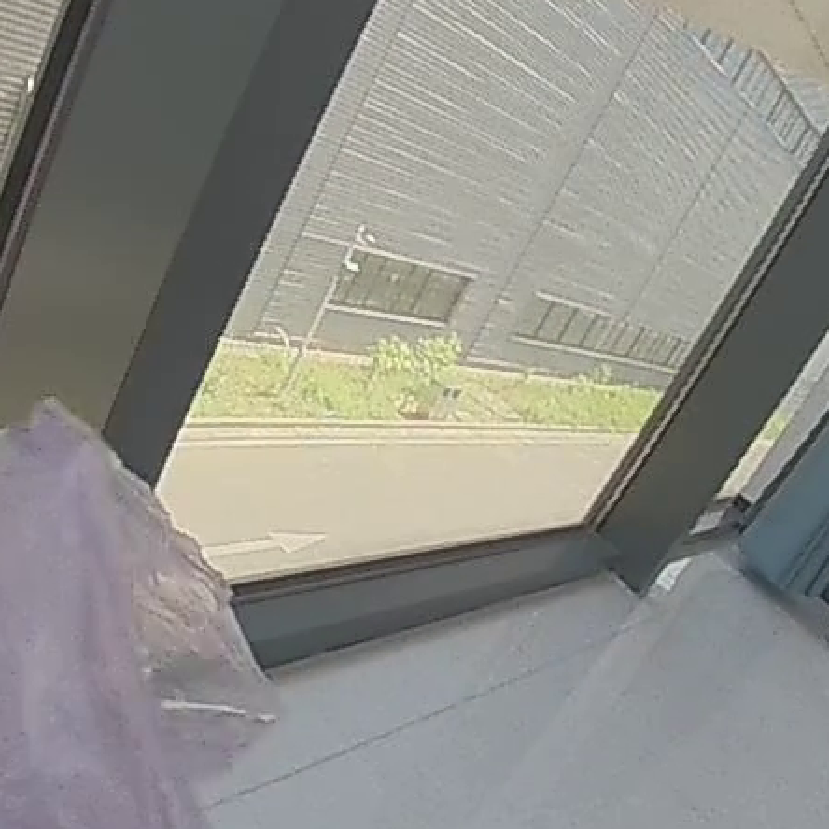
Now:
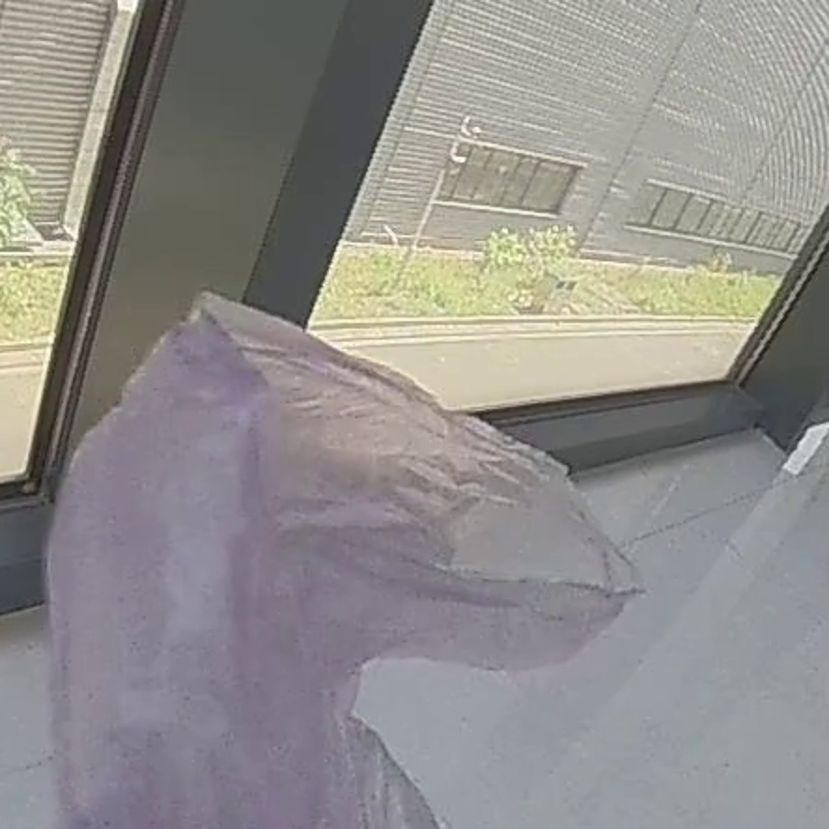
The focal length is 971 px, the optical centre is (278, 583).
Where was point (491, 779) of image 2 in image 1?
out of view
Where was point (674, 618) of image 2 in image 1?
[511, 777]
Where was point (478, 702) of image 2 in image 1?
out of view
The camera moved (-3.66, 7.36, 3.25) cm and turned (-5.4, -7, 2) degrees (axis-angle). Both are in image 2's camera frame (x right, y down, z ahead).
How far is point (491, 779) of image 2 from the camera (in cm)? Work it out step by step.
Same point in image 1: out of view, so can't triangulate
Depth: about 79.5 cm
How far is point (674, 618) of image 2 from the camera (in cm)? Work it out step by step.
Same point in image 1: (511, 777)
Lens distortion: too large to triangulate
Depth: about 109.2 cm
